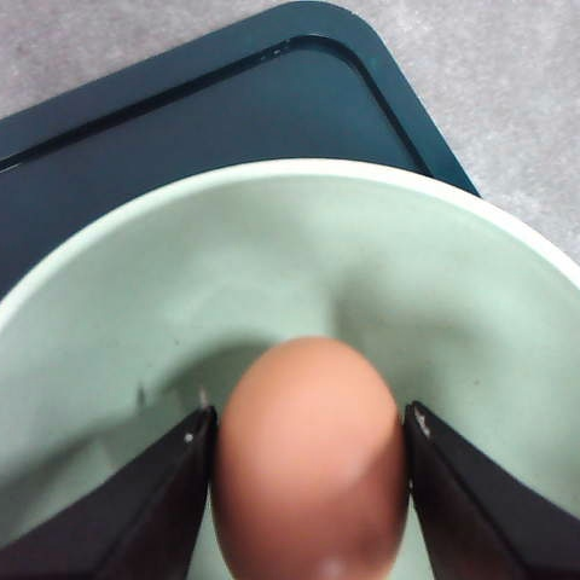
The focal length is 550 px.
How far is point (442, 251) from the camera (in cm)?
11.4
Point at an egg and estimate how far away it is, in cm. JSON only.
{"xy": [308, 486], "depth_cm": 10.2}
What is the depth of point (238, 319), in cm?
13.7
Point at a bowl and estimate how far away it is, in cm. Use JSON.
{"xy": [150, 311], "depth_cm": 12.0}
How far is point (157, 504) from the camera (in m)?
0.088
